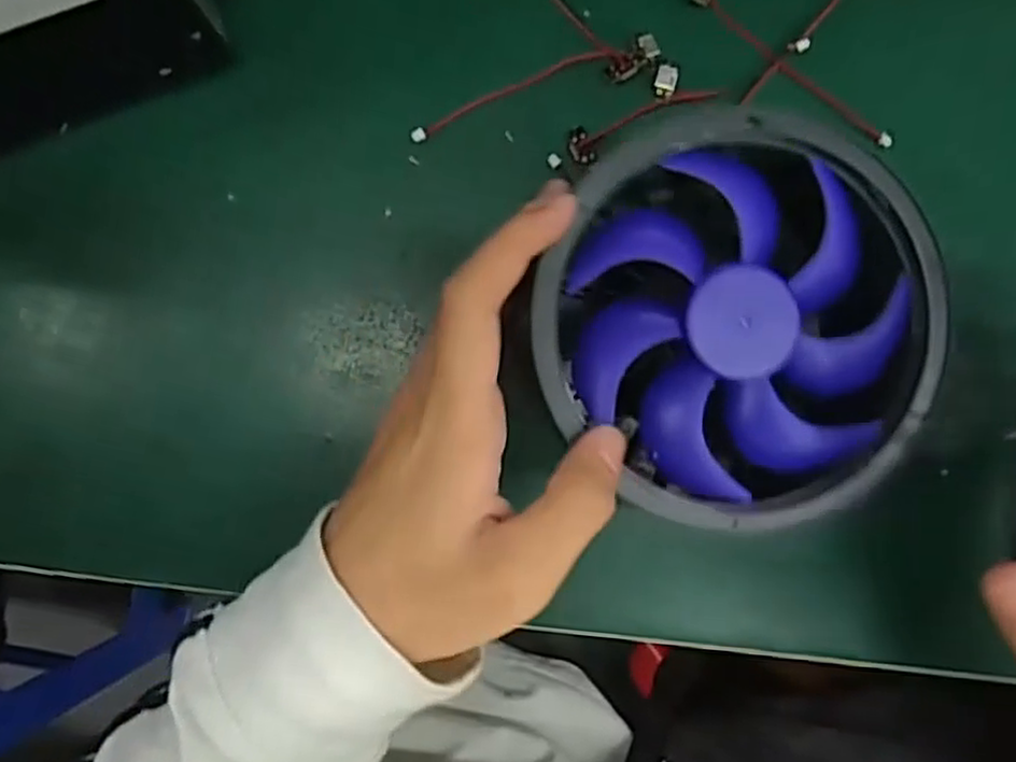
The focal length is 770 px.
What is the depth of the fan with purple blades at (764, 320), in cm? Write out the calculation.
Edges: (743, 107), (745, 533)
Real size ≈ 14.7 cm
Size in the image = √((745 - 743)² + (533 - 107)²) = 426 px
Depth = focal length · real size / size in the image = 770 · 14.7 / 426 = 26.6 cm
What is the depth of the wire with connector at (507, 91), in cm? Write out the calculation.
Edges: (409, 131), (661, 51)
Real size ≈ 10.5 cm
Size in the image = √((661 - 409)² + (131 - 51)²) = 264 px
Depth = focal length · real size / size in the image = 770 · 10.5 / 264 = 30.6 cm
